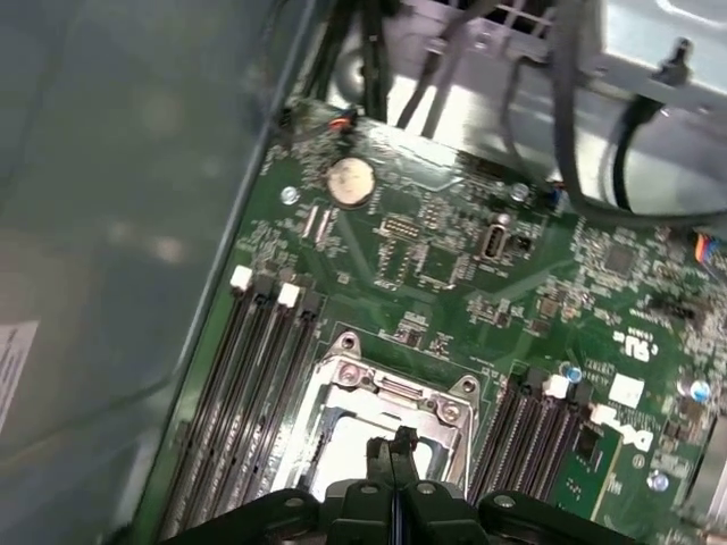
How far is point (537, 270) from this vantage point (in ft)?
0.654

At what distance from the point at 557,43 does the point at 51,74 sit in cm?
12.8

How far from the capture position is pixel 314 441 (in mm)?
196

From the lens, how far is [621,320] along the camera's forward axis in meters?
0.199

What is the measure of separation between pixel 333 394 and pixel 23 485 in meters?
0.109

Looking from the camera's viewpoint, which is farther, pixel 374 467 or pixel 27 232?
pixel 374 467

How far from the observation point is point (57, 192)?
9.0 centimetres

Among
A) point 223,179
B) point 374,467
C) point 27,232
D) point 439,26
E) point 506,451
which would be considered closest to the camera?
point 27,232

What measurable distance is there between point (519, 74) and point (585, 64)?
9.6 cm

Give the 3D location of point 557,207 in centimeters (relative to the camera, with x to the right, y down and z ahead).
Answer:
(8.7, -3.2, 19.9)

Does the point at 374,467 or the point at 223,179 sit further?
the point at 223,179

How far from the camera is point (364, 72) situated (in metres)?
0.211

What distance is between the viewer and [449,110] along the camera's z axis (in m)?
0.214

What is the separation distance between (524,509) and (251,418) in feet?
0.424

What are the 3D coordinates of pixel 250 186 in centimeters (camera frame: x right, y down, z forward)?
(-5.0, -4.1, 20.0)

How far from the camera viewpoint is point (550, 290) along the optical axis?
19.9cm

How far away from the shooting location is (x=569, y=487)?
0.599 ft

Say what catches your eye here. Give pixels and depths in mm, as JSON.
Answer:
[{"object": "cpu", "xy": [335, 453], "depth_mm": 192}]
